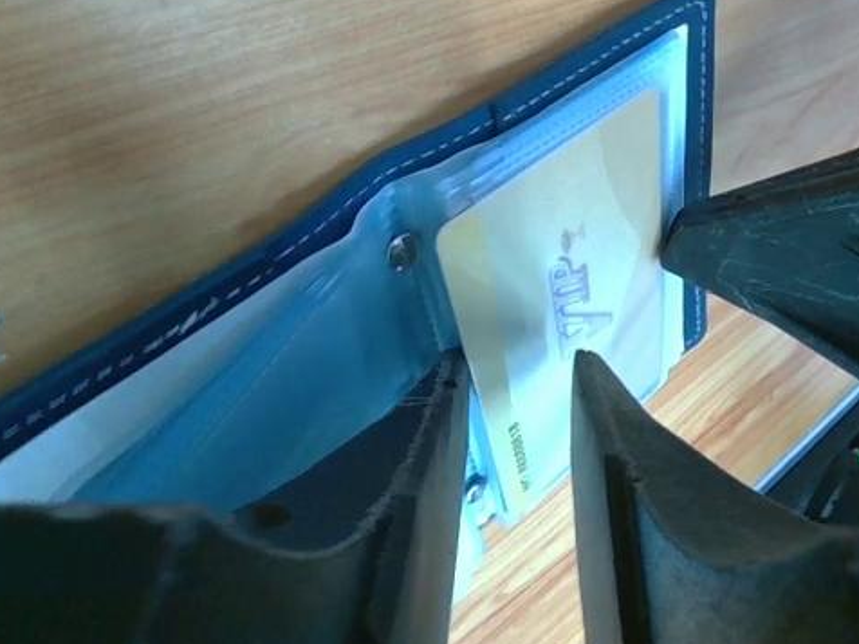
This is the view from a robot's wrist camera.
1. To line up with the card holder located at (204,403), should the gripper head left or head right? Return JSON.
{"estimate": "left"}
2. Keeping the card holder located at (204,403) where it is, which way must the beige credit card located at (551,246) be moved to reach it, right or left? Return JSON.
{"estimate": "left"}
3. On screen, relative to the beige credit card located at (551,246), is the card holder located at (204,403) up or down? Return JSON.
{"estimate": "down"}
